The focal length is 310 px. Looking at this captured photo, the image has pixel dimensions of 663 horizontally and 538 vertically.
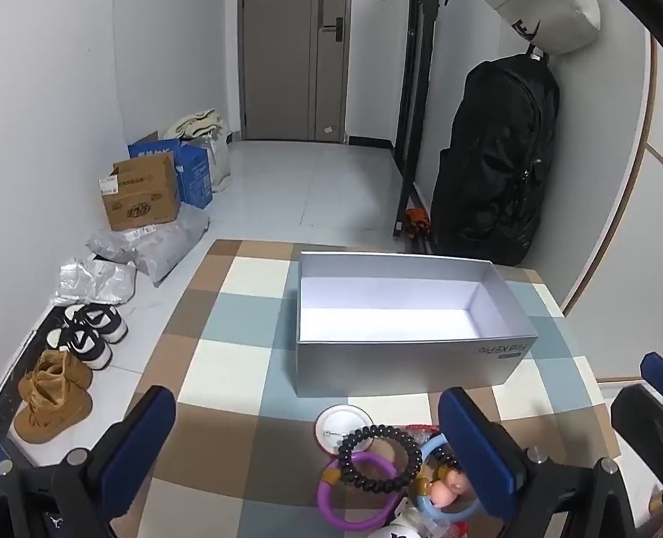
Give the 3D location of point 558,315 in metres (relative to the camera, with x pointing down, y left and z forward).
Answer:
(0.047, -0.288, 0.308)

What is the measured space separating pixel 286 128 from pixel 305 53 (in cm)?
67.3

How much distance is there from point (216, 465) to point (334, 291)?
17.6 centimetres

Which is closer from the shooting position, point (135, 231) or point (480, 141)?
point (480, 141)

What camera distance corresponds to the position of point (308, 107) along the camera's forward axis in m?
2.242

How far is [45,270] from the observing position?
652mm

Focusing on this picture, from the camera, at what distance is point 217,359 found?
0.754ft

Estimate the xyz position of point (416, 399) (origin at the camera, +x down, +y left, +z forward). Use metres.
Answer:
(0.099, -0.068, 0.217)

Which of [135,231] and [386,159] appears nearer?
[135,231]

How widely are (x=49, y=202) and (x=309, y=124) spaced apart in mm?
2058

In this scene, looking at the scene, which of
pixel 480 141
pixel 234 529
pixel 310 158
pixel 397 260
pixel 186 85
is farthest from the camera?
pixel 310 158

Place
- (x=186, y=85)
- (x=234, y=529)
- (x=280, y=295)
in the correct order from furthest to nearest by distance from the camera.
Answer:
(x=186, y=85), (x=280, y=295), (x=234, y=529)

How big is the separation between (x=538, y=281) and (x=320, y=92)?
2319 millimetres

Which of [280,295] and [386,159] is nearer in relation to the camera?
[280,295]

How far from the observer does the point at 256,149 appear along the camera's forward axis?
7.126 feet

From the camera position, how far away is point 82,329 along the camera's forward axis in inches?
24.69

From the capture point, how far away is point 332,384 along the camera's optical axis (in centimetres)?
20.4

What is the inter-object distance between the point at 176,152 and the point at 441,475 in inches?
51.00

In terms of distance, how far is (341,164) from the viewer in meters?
1.979

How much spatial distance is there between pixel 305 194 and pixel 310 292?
1.315 metres

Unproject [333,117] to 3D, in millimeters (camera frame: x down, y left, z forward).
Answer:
(-1234, -41, 2286)

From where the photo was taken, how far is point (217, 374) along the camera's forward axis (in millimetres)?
219

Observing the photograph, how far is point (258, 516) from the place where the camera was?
136 millimetres
